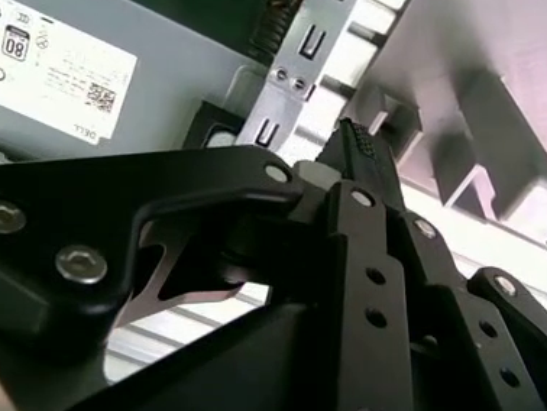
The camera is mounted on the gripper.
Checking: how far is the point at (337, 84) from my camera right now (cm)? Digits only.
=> 37.4
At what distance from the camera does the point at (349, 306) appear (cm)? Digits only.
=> 8.5
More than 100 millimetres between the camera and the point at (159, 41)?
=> yes
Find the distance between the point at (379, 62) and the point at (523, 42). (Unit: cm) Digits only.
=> 8.8
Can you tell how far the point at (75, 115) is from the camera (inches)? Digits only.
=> 8.9
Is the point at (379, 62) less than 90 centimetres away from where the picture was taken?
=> yes
